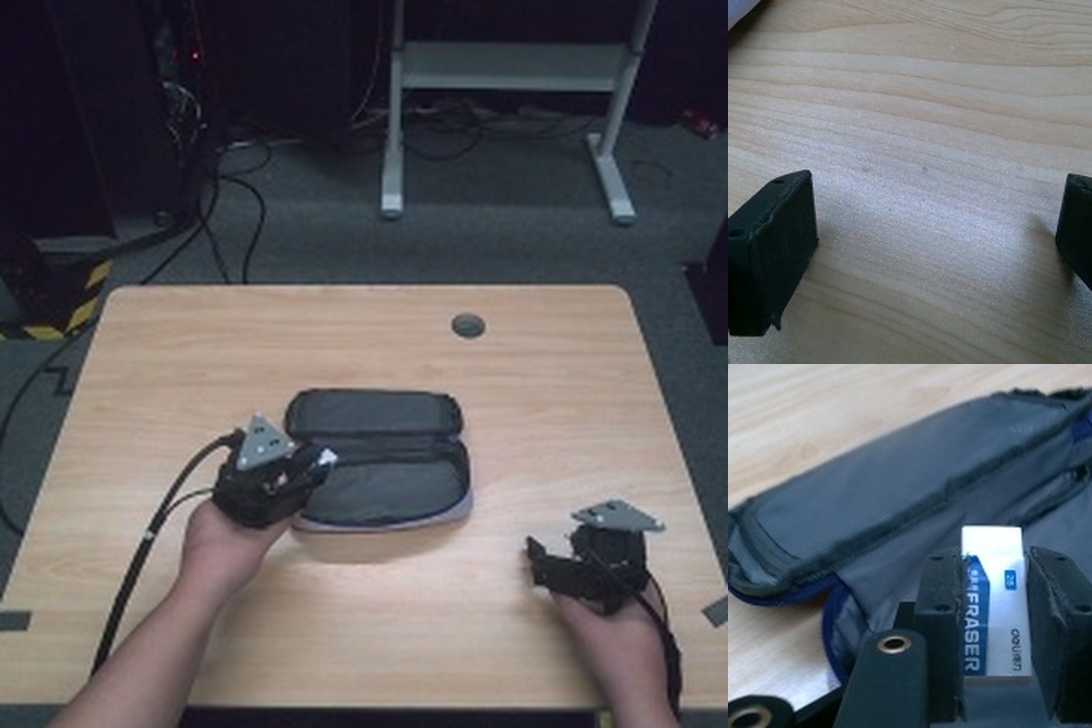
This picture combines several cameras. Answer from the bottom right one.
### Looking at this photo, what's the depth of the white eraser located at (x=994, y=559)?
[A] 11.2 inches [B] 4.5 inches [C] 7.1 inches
B

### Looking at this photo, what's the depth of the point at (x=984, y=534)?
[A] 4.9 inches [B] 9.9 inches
A

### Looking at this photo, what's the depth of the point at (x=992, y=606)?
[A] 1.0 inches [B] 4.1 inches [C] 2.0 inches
B

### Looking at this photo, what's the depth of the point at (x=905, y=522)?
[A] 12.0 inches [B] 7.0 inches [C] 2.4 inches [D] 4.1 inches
B

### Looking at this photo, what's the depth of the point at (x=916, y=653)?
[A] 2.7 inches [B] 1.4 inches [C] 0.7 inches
A

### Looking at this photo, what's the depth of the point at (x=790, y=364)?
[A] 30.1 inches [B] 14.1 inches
B

